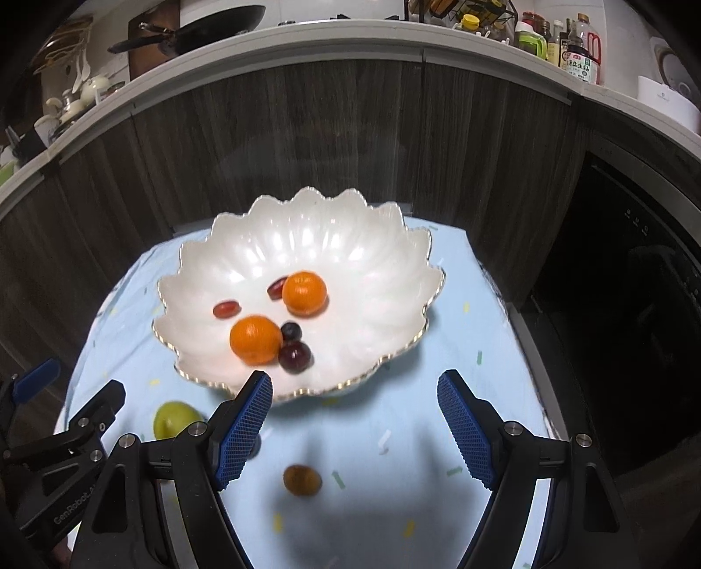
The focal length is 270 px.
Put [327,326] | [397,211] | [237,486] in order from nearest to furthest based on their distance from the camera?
1. [237,486]
2. [327,326]
3. [397,211]

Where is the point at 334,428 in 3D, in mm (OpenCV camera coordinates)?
(-17, 104, 205)

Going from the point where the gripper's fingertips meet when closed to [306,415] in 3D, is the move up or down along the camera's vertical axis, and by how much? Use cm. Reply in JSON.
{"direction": "down", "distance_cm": 6.0}

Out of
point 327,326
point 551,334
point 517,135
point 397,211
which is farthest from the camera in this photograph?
point 551,334

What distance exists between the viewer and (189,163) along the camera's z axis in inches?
17.22

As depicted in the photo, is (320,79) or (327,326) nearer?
(327,326)

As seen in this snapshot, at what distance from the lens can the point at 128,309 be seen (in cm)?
29.0

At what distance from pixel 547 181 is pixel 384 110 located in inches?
16.79

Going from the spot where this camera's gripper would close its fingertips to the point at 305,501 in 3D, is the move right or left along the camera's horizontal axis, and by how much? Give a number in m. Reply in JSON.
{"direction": "left", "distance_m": 0.038}

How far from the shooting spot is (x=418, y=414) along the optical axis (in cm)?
20.9

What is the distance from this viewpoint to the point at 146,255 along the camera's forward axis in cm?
37.0

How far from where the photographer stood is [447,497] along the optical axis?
0.515 feet

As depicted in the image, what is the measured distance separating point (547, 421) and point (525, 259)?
62.5 centimetres

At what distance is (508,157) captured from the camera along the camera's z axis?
17.93 inches

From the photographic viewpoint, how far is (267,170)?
0.479 metres

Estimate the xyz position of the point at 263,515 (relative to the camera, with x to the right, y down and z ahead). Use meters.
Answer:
(-0.070, 0.164, 0.150)

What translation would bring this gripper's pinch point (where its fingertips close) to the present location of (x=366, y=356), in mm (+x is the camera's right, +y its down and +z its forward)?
(9, 11, 102)

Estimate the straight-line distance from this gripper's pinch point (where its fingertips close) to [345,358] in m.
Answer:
0.113

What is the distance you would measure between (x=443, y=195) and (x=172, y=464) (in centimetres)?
61.0

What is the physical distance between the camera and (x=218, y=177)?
18.68 inches

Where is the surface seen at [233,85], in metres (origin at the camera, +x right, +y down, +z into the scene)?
(-0.220, -0.392, 0.335)

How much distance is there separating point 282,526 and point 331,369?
14.4 centimetres

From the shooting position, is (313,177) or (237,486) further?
(313,177)

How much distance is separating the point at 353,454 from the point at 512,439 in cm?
15.6

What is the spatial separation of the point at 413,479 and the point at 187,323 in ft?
0.826

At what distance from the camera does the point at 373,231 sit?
1.051 ft

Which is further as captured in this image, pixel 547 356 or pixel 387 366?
pixel 547 356
